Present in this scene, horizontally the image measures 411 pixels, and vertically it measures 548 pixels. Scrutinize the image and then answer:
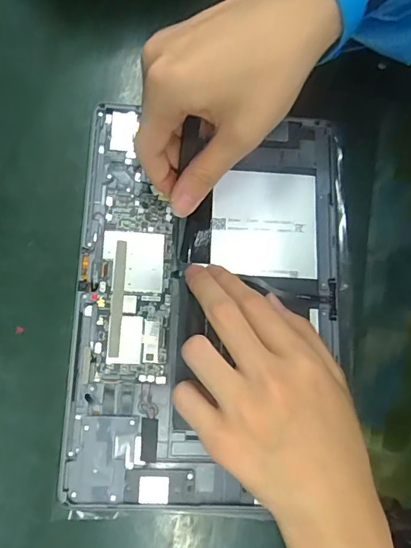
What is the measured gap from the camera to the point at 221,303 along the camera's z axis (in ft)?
0.81

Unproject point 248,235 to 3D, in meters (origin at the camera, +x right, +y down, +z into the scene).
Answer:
(0.029, -0.025, 0.299)

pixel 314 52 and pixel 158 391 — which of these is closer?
pixel 314 52

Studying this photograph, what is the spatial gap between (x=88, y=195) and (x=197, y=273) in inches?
3.55

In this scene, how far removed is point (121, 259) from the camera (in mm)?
287

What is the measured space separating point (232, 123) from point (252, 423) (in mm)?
154

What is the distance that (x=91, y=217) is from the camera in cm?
29.2

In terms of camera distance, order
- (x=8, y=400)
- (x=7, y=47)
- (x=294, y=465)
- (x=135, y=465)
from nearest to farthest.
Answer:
(x=294, y=465) < (x=135, y=465) < (x=8, y=400) < (x=7, y=47)

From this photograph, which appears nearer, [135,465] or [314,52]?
[314,52]

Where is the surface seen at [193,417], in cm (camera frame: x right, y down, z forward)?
(-0.7, 7.6, 23.6)

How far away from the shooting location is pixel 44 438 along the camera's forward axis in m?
0.28

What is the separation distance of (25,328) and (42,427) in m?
0.07

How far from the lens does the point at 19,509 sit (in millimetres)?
274

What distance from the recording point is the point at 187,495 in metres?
0.26

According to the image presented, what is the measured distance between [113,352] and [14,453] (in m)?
0.09

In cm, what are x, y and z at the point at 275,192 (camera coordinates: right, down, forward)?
(4.7, -5.5, 30.8)

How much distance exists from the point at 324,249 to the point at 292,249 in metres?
0.02

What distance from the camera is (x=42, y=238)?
31.0 centimetres

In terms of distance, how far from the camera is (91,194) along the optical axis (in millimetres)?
296

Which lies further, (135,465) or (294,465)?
(135,465)

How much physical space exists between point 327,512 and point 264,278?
0.452 feet

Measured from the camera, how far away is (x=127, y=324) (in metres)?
0.28

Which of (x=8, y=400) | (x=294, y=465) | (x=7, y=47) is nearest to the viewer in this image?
(x=294, y=465)
